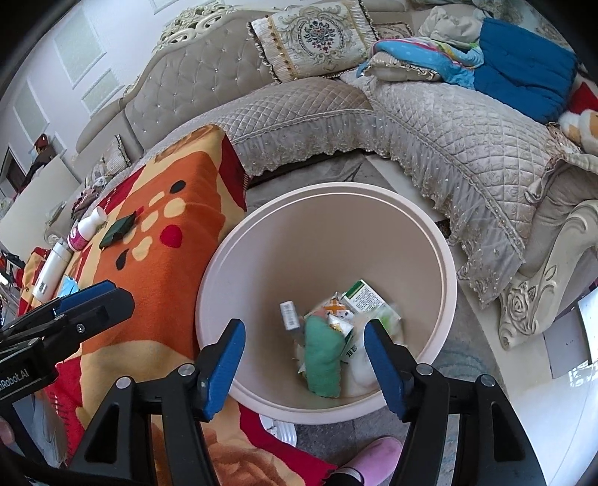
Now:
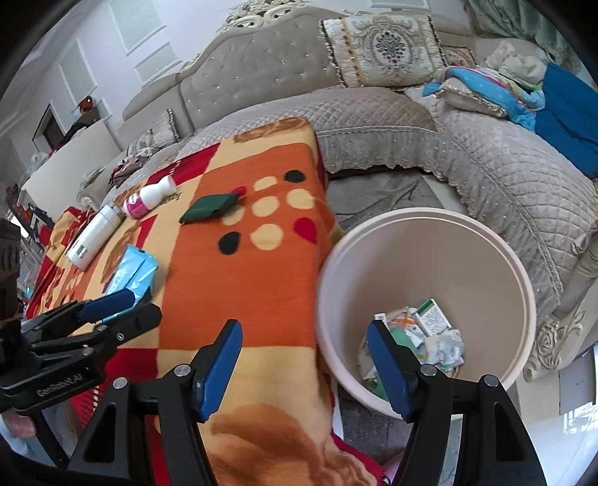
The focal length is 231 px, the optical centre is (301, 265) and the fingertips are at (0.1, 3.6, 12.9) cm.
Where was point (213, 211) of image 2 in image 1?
[113, 234]
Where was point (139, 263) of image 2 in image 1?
[70, 289]
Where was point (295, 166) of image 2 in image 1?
[183, 176]
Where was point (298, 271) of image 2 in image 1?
[153, 275]
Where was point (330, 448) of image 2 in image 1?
[237, 445]
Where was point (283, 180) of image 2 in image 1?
[168, 192]
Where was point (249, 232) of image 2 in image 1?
[134, 247]
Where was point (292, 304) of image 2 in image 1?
[144, 306]
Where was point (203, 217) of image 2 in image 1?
[110, 241]
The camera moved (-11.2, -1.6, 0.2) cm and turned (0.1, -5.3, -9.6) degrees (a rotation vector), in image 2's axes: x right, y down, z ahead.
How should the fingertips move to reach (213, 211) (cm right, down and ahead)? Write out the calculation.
Same point in image 1: (113, 234)
Lens distortion: too large to triangulate
Depth ≈ 24.8 cm
Right of the camera ≈ -10.1 cm
Down from the camera ≈ -6.3 cm
Offset = (right, down, depth) − fingertips = (-10.1, -6.3, 24.8) − (0.1, 3.6, 12.9) = (-10.2, -9.9, 11.9) cm
Is that point where the fingertips would close? no
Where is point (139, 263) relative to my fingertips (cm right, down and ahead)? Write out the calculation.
Same point in image 1: (70, 289)
Lens distortion: too large to triangulate
Depth ≈ 21.7 cm
Right of the camera ≈ -18.4 cm
Down from the camera ≈ -0.3 cm
Offset = (right, down, depth) − fingertips = (-18.4, -0.3, 21.7) − (0.1, 3.6, 12.9) = (-18.5, -3.9, 8.8) cm
Is that point where the fingertips would close? no
